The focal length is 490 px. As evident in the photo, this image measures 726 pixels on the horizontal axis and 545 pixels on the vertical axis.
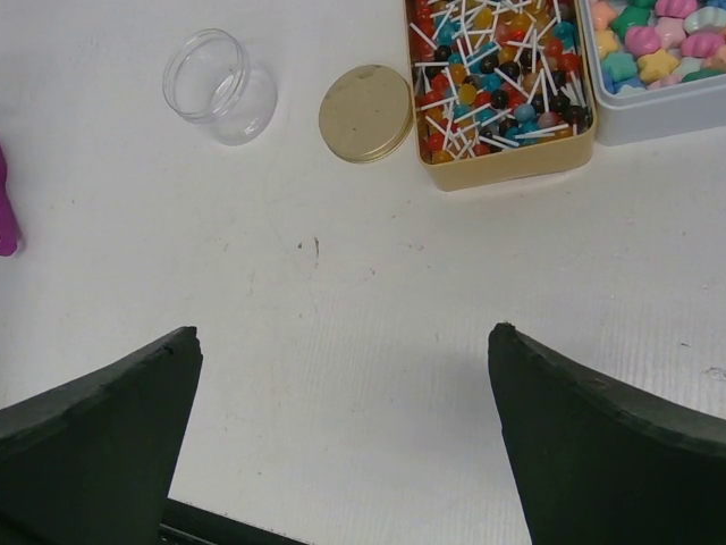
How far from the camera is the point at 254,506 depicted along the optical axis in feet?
1.28

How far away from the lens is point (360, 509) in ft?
1.17

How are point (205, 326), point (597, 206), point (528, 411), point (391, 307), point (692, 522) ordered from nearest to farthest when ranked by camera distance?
1. point (692, 522)
2. point (528, 411)
3. point (597, 206)
4. point (391, 307)
5. point (205, 326)

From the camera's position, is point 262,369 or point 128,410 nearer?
point 128,410

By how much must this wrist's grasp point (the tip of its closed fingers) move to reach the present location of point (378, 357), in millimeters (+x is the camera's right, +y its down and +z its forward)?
(18, 46, 226)

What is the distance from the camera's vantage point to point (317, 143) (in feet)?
1.42

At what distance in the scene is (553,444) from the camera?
10.4 centimetres

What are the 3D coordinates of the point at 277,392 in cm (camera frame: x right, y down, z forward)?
(-7.1, 9.9, 40.1)

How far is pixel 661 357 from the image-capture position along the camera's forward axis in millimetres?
308

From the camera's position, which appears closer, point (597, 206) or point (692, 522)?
point (692, 522)

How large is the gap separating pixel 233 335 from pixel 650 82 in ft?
1.21

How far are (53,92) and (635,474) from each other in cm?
71.2

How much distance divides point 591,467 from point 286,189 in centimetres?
38.0

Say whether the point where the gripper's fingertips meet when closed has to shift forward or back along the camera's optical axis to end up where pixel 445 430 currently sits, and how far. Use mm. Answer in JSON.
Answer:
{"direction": "forward", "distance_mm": 198}

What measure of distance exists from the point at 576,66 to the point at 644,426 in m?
0.34

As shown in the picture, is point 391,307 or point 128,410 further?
point 391,307

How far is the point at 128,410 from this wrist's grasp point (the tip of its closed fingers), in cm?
6.6

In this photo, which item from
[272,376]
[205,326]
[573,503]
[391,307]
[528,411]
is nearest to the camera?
[573,503]

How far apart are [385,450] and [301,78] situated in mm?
331

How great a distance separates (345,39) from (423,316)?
0.26 metres

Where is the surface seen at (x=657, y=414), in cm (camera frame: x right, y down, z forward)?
(5.0, 2.4, 8.4)

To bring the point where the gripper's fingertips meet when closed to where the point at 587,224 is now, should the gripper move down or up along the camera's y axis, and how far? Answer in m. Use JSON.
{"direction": "up", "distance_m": 0.052}

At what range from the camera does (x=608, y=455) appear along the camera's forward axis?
82 mm

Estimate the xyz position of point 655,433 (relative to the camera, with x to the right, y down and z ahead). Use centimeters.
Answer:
(4.4, 2.4, 7.5)

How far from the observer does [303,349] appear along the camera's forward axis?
399 mm

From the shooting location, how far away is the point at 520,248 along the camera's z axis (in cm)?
35.2

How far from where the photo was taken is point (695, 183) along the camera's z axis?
31.9 centimetres
